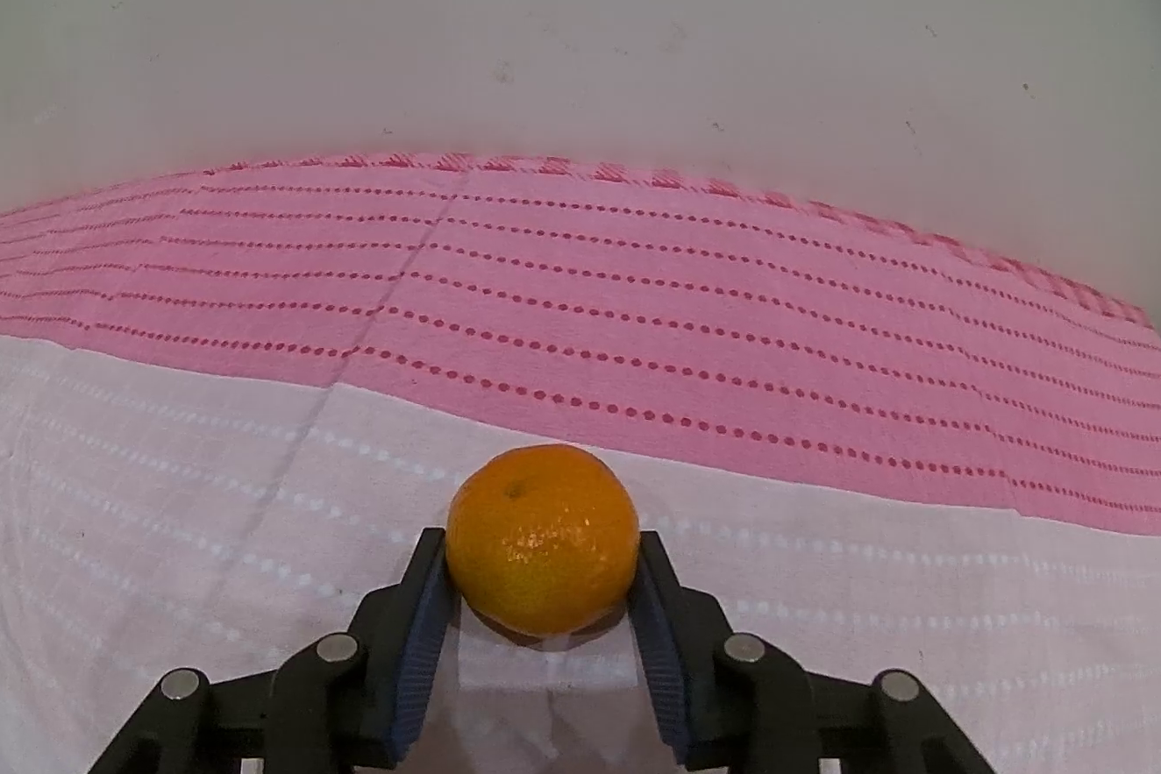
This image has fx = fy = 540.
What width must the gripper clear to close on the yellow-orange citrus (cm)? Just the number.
3.8

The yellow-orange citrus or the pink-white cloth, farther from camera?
pink-white cloth

